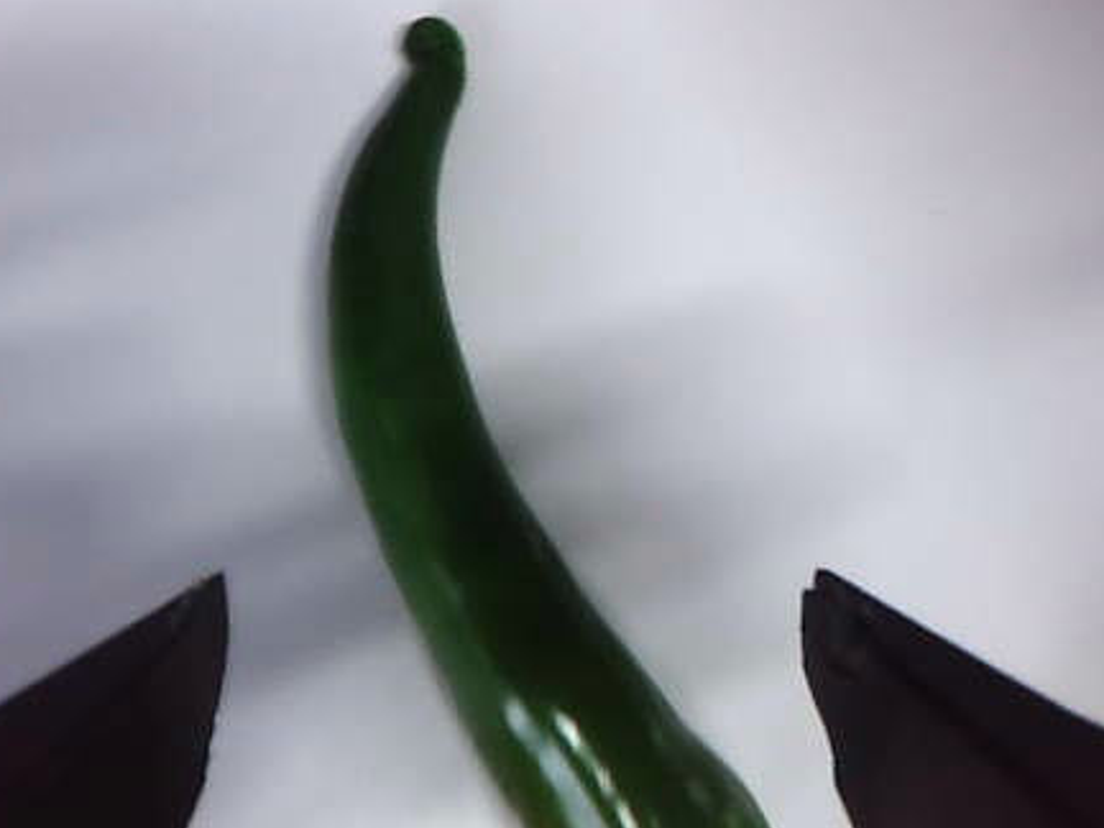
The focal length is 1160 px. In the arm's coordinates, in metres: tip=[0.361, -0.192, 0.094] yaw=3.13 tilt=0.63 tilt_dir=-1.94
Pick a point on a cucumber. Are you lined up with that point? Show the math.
Cucumber: pixel (451, 458)
Spot straight below the gripper: (446, 622)
Error right in the image ~ 0.001 m
Error up in the image ~ 0.025 m
Image right, in the arm's axes = (cos(yaw), sin(yaw)) = (cos(3.13), sin(3.13)) = (-1.000, 0.012)
Image up, in the arm's axes = (-sin(yaw), cos(yaw)) = (-0.012, -1.000)
Move = error right * image right + error up * image up = 0.001 * (-1.000, 0.012) + 0.025 * (-0.012, -1.000) = (-0.001, -0.025) m
Goal = tip + move = (0.361, -0.192) + (-0.001, -0.025) = (0.360, -0.217) m
Length of the move = sqrt((-0.001)**2 + (-0.025)**2) = 0.025 m
Lined up (within 0.02 m)? 0.025 >= 0.02, so no
